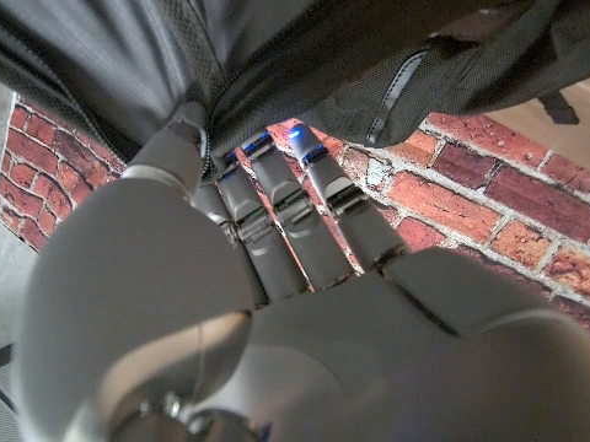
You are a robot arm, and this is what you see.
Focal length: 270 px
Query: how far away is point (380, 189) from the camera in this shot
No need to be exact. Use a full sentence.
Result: The z-distance from the camera to point (380, 189) is 57 centimeters.
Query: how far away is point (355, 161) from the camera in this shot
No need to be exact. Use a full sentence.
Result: The z-distance from the camera to point (355, 161) is 57 centimeters.
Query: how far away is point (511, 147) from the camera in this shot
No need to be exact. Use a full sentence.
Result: The z-distance from the camera to point (511, 147) is 53 centimeters.
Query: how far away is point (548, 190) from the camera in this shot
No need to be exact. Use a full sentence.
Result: The z-distance from the camera to point (548, 190) is 53 centimeters.
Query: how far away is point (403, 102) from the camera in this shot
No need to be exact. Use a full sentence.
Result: The z-distance from the camera to point (403, 102) is 20 centimeters.
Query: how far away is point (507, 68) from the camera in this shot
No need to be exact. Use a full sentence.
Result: The z-distance from the camera to point (507, 68) is 18 centimeters.
